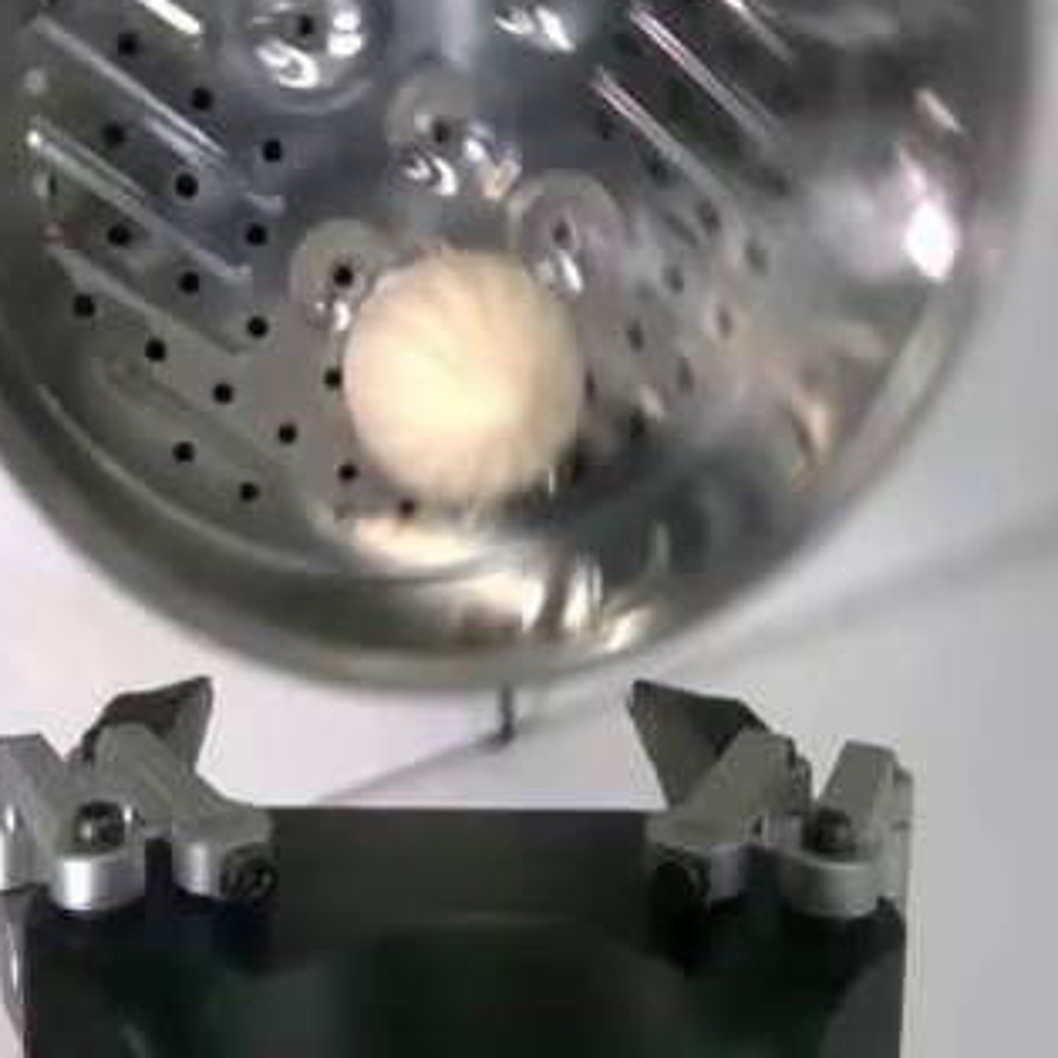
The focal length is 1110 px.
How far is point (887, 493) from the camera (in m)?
0.614
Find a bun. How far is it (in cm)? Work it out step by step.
Location: (456, 375)
Edge pixels: (405, 263), (521, 495)
Size in pixels = sqrt((521 - 405)^2 + (495 - 263)^2) = 259 px
Physical size ≈ 8.4 cm
Depth = focal length * physical size / size in pixels = 1110 * 8.4 / 259 = 36.0 cm
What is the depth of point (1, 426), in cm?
27.5
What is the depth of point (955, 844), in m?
0.420
